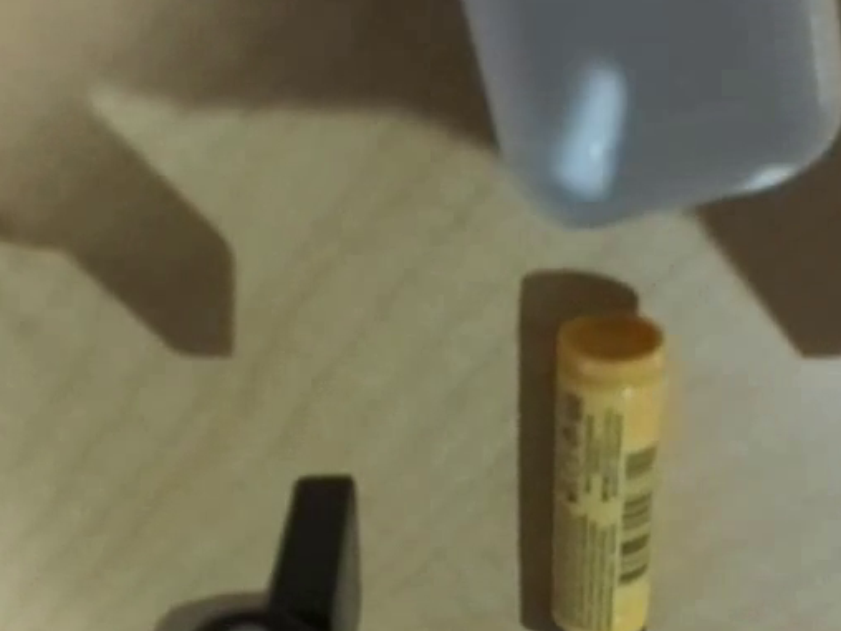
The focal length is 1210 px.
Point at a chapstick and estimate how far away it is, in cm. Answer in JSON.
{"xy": [605, 500], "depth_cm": 18.8}
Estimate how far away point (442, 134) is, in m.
0.174
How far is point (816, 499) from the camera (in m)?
0.206
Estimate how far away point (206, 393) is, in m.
0.197
